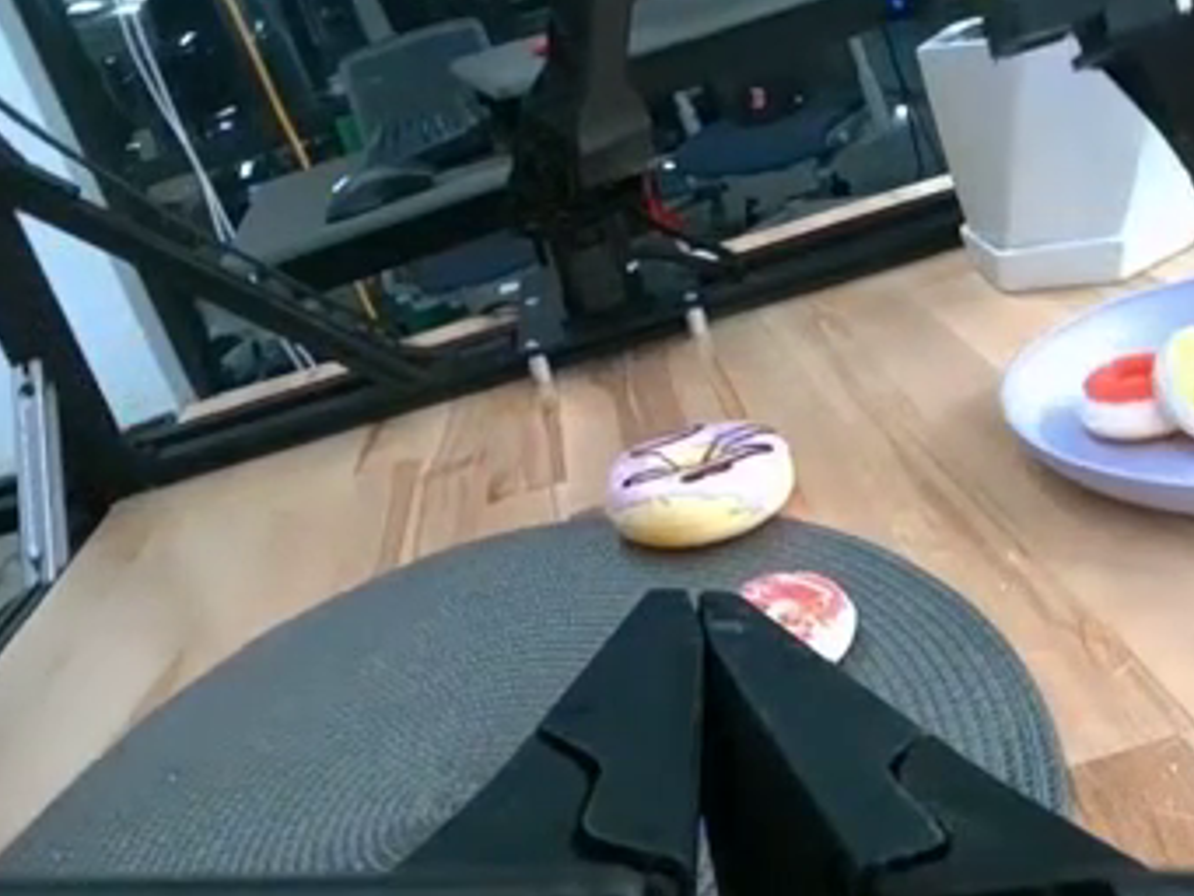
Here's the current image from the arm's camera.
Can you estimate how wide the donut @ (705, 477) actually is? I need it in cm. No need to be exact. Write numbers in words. eight centimetres
